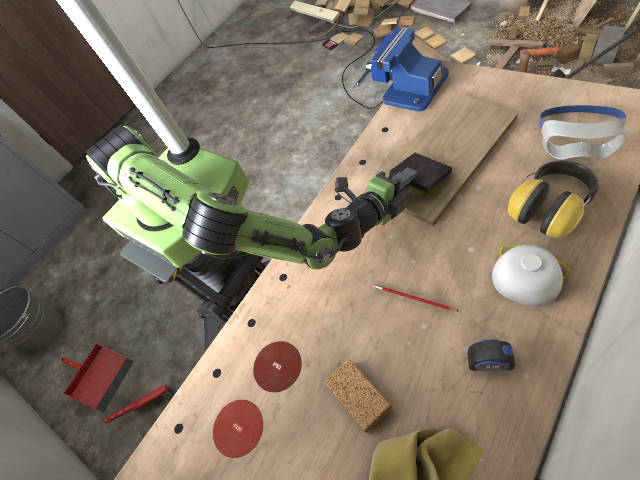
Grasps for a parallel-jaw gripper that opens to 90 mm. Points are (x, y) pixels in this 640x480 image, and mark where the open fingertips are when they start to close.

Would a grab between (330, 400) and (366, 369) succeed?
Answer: Yes

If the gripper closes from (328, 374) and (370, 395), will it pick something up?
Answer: No

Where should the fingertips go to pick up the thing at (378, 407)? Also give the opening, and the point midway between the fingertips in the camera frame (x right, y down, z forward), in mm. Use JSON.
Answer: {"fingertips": [[341, 412], [375, 379]], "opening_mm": 84, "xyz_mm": [69, 278, 743]}

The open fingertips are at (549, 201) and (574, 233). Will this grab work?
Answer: Yes

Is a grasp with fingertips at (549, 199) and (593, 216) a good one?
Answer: Yes

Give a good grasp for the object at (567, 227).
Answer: [[544, 208], [584, 224]]

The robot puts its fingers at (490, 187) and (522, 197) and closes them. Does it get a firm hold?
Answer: No

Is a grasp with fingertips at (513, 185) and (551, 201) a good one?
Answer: Yes

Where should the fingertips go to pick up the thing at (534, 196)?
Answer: [[509, 191], [544, 206]]

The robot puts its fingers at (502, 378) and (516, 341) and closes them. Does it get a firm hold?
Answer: Yes

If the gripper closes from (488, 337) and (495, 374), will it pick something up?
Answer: Yes

